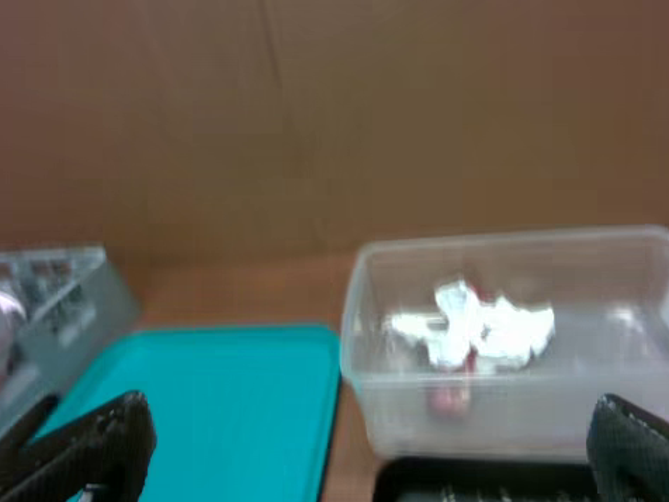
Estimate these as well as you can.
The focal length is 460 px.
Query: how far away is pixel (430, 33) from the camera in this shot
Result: Around 52.5 cm.
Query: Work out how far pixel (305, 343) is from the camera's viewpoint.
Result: Around 54.2 cm.
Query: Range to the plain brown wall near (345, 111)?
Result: Around 59.0 cm.
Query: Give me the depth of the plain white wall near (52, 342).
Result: I can't find the plain white wall in this picture.
